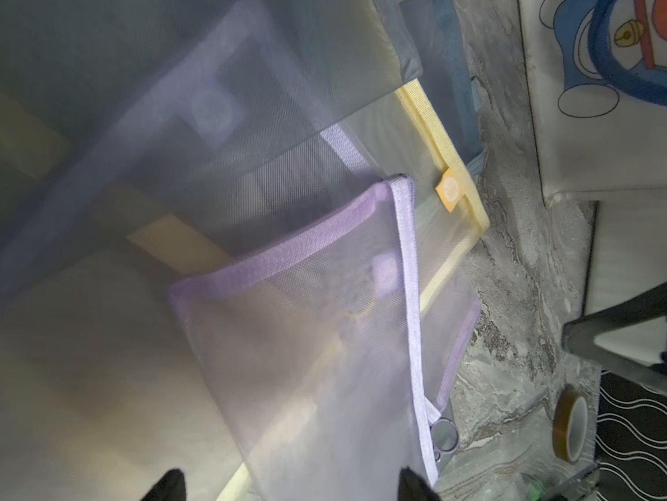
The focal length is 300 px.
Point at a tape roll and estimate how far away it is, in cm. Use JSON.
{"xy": [570, 412], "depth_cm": 37.4}
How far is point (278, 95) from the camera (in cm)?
13.7
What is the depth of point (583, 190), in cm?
29.6
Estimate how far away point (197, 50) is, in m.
0.117
